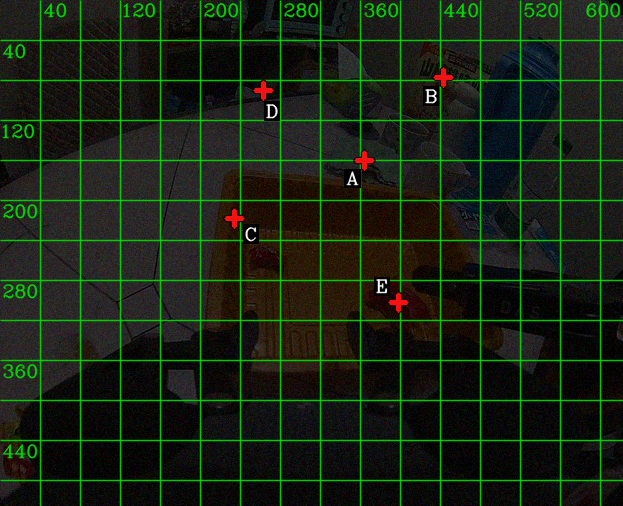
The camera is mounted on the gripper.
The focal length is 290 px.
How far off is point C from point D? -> 1124 mm.
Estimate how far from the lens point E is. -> 277 mm.
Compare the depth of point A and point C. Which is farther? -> Point A.
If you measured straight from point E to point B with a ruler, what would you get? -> 530 mm.
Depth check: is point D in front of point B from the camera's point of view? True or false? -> False.
